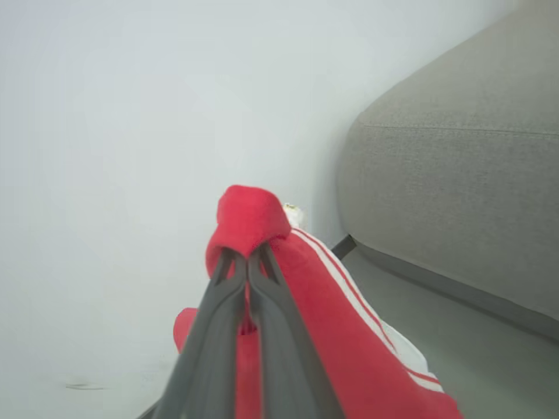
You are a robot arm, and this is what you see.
the surface at (x=233, y=96) depth	0.395 m.
the surface at (x=514, y=249) camera range	0.351 m.
less depth (the surface at (x=16, y=358) vs the surface at (x=340, y=245))	The surface at (x=16, y=358).
